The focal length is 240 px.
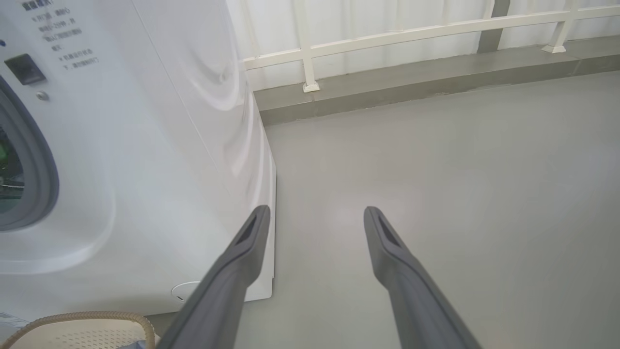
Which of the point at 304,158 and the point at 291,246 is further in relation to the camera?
the point at 304,158

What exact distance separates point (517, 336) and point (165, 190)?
0.57 metres

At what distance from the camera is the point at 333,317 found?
0.45 m

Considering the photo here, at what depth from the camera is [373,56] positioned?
1127 millimetres

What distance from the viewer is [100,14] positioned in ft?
0.51

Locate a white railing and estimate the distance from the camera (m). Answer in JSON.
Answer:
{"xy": [387, 36], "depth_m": 0.990}

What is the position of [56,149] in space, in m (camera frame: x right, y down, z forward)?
(-0.263, -0.047, 0.236)

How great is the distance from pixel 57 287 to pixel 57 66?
1.289 ft

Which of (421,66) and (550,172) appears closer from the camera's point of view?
(550,172)

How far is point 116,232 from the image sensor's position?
0.976 feet

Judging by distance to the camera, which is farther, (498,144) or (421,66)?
(421,66)

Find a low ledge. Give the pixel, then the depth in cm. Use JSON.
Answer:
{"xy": [411, 83], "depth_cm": 99.2}

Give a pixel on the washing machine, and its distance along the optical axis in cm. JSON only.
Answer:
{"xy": [145, 145], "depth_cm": 22.1}

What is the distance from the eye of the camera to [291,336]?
0.44 meters

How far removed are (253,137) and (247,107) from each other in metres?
0.07

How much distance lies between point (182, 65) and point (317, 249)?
1.455ft

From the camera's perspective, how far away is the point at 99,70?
17.6 centimetres

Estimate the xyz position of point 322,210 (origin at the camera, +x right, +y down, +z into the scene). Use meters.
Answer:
(0.036, 0.046, 0.659)

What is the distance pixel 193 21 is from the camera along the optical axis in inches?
11.95

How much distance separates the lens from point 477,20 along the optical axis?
38.06 inches
